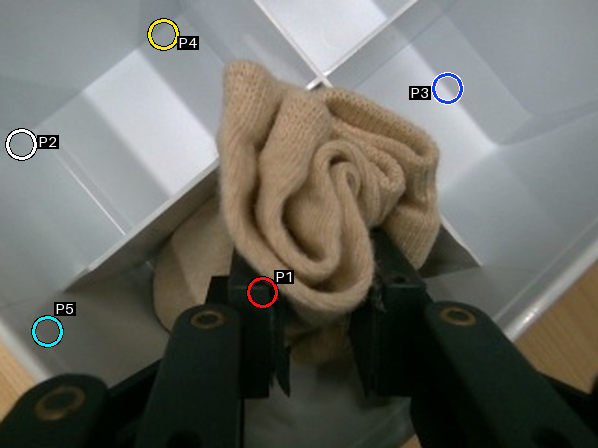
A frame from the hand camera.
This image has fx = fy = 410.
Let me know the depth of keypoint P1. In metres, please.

0.070

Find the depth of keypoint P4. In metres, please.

0.144

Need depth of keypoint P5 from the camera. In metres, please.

0.072

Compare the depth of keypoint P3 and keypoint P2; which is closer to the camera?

keypoint P2

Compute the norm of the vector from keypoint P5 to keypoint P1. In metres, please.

0.041

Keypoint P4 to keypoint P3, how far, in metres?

0.108

